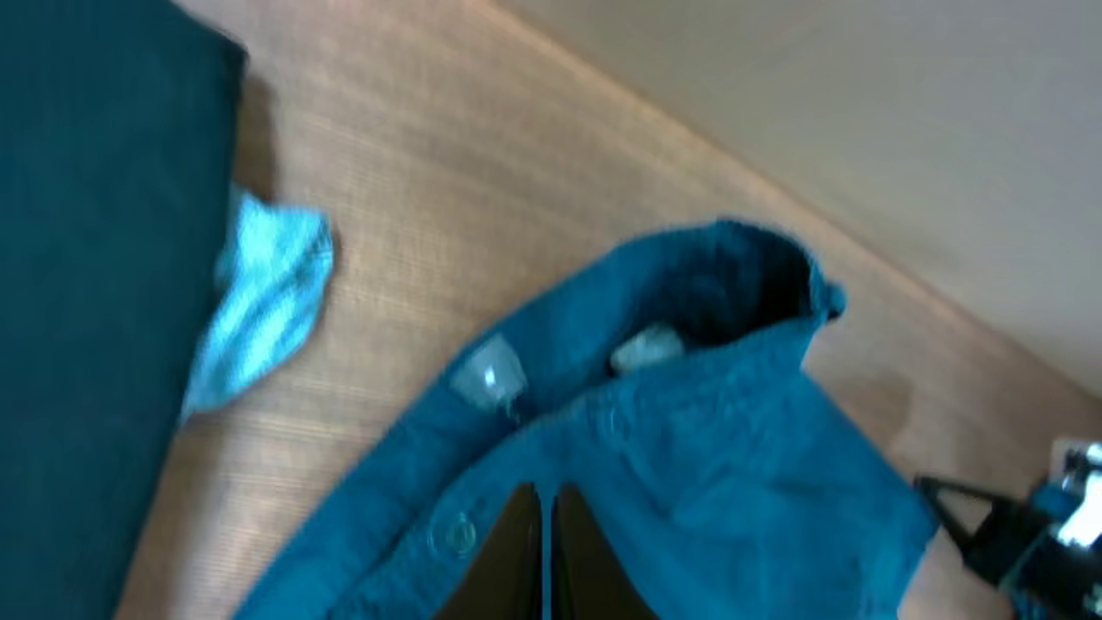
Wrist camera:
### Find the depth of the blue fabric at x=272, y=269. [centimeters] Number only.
21.5

